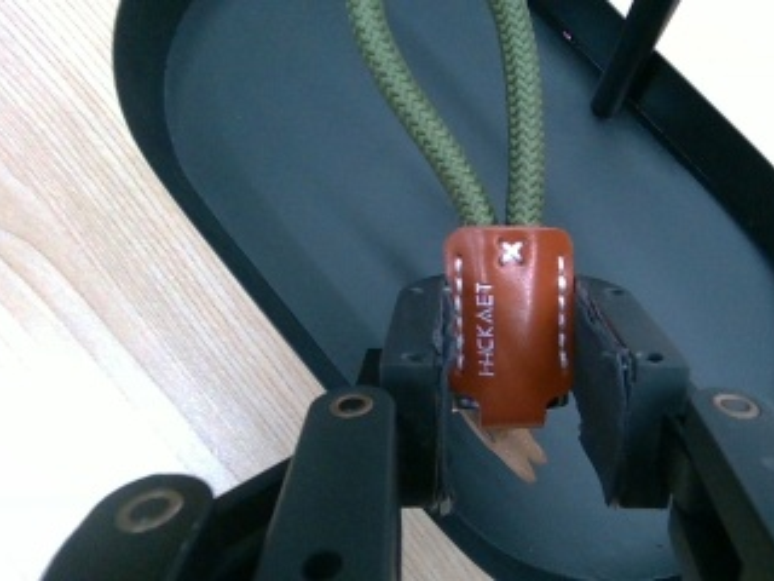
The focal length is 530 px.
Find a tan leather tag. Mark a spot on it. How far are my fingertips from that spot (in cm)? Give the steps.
Where the fingertips would meet: at (507, 320), depth ≈ 11.2 cm
Tan leather tag: at (506, 262), depth ≈ 8.3 cm
Forward = object depth - fingertip depth = 8.3 - 11.2 = -2.9 cm
Right of the fingertips ≈ -0.2 cm
Down from the fingertips ≈ -1.1 cm
Distance = √(forward² + right² + down²) = √((-2.9)² + (-0.2)² + (-1.1)²) = 3.1 cm
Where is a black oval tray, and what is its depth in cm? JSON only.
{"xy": [293, 173], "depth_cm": 20.0}
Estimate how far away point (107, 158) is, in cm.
20.1
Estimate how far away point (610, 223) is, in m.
0.195
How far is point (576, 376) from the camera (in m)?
0.088
